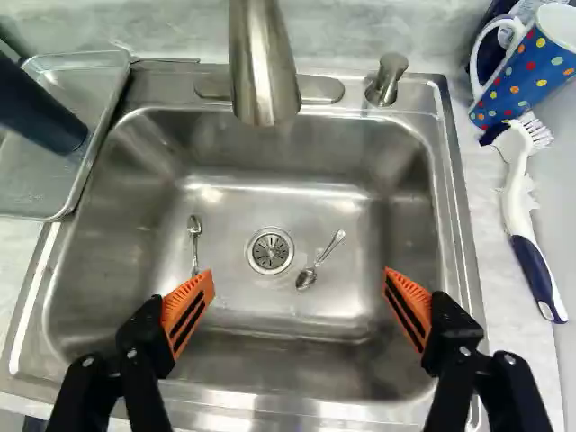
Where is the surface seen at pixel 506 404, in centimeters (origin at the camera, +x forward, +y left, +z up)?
(8.7, -8.9, -7.6)

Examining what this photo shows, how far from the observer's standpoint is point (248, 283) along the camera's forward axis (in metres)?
0.494

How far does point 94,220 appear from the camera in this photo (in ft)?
1.180

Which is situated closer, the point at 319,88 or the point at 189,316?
the point at 189,316

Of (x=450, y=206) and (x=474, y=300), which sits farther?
(x=450, y=206)

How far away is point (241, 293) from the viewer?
48.5 centimetres

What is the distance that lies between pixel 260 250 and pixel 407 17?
49.8 centimetres

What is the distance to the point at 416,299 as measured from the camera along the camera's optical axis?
0.136 meters

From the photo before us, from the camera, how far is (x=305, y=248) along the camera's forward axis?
51.1 centimetres

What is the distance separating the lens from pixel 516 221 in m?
0.289

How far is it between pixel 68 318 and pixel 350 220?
535 millimetres

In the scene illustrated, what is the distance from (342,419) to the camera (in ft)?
0.792

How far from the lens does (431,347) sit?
0.116 meters

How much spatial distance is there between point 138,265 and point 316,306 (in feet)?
1.235

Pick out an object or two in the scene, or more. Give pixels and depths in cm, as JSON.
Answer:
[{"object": "sink", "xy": [225, 311], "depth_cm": 47.0}]

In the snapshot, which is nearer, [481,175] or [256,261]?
[481,175]

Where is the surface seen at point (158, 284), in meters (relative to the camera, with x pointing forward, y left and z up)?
(0.470, 0.300, -0.132)

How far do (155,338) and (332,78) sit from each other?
43.1 cm
